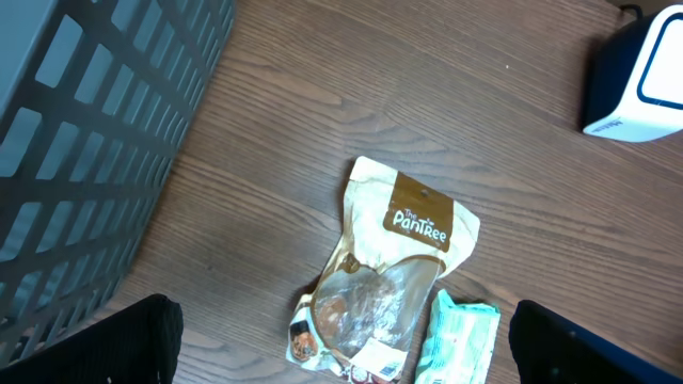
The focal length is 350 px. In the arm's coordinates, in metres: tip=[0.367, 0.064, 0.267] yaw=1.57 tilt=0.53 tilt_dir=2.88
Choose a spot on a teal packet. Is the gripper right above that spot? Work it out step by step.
Teal packet: at (454, 362)
Going straight down, the gripper lands at: (303, 237)
Gap right in the image ~ 0.157 m
Gap up in the image ~ -0.127 m
Image right, in the arm's axes = (cos(yaw), sin(yaw)) = (cos(1.57), sin(1.57)) = (0.001, 1.000)
Image up, in the arm's axes = (-sin(yaw), cos(yaw)) = (-1.000, 0.001)
Move = gap right * image right + gap up * image up = 0.157 * (0.001, 1.000) + (-0.127) * (-1.000, 0.001) = (0.127, 0.157) m
Target = tip + move = (0.367, 0.064) + (0.127, 0.157) = (0.494, 0.221) m
Length of the move = sqrt(0.127**2 + 0.157**2) = 0.202 m
Lined up (within 0.02 m)? 0.202 >= 0.02, so no
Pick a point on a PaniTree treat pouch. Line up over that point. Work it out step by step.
PaniTree treat pouch: at (411, 230)
Going straight down, the gripper lands at: (303, 237)
Gap right in the image ~ 0.100 m
Gap up in the image ~ 0.011 m
Image right, in the arm's axes = (cos(yaw), sin(yaw)) = (cos(1.57), sin(1.57)) = (0.001, 1.000)
Image up, in the arm's axes = (-sin(yaw), cos(yaw)) = (-1.000, 0.001)
Move = gap right * image right + gap up * image up = 0.100 * (0.001, 1.000) + 0.011 * (-1.000, 0.001) = (-0.011, 0.100) m
Target = tip + move = (0.367, 0.064) + (-0.011, 0.100) = (0.356, 0.164) m
Length of the move = sqrt((-0.011)**2 + 0.100**2) = 0.101 m
Lined up before moving (within 0.02 m)? 0.101 >= 0.02, so no
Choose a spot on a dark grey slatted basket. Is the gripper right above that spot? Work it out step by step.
Dark grey slatted basket: at (108, 65)
Going straight down, the gripper lands at: (303, 237)
Gap right in the image ~ -0.102 m
Gap up in the image ~ 0.097 m
Image right, in the arm's axes = (cos(yaw), sin(yaw)) = (cos(1.57), sin(1.57)) = (0.001, 1.000)
Image up, in the arm's axes = (-sin(yaw), cos(yaw)) = (-1.000, 0.001)
Move = gap right * image right + gap up * image up = -0.102 * (0.001, 1.000) + 0.097 * (-1.000, 0.001) = (-0.097, -0.102) m
Target = tip + move = (0.367, 0.064) + (-0.097, -0.102) = (0.270, -0.038) m
Length of the move = sqrt((-0.097)**2 + (-0.102)**2) = 0.141 m
Lined up (within 0.02 m)? 0.141 >= 0.02, so no
